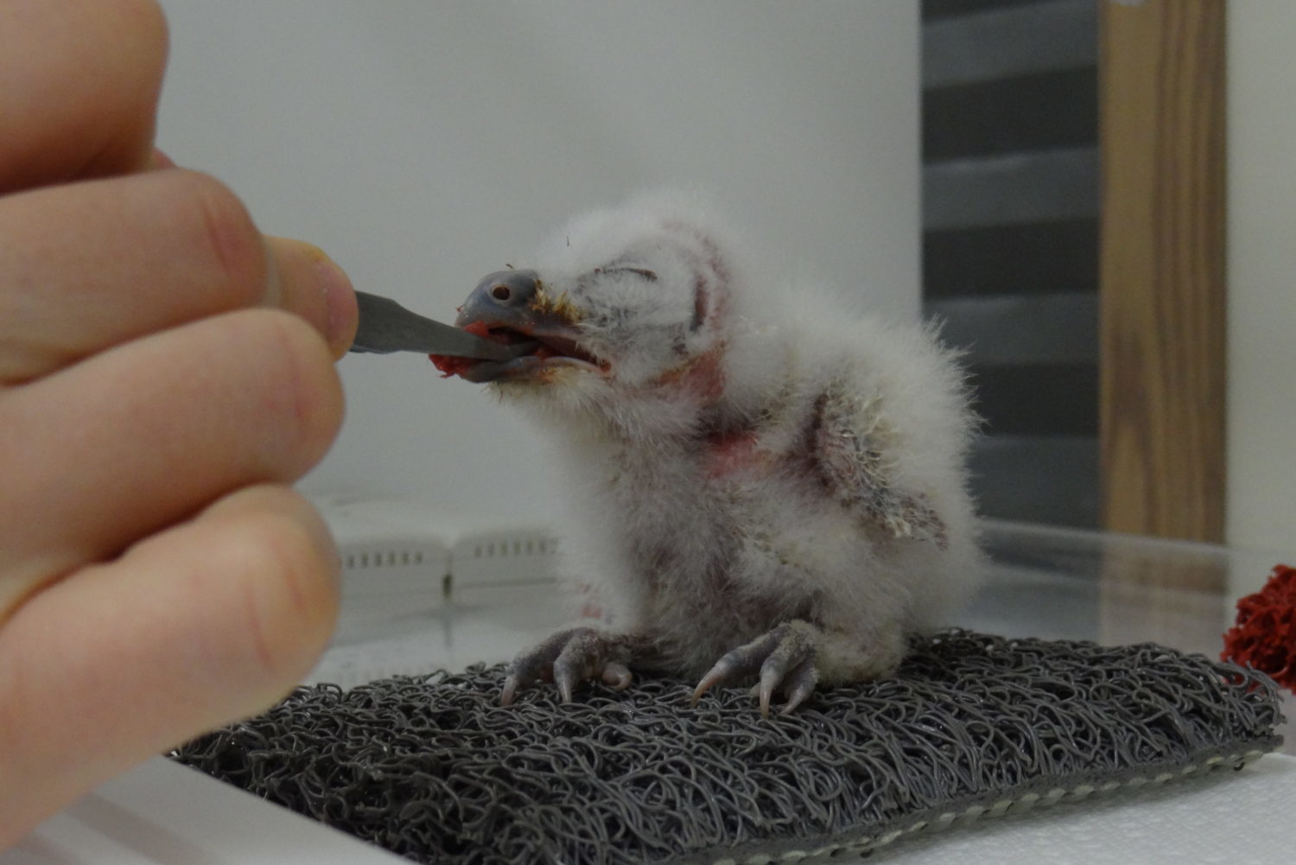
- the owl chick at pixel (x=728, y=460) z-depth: 0.334 m.
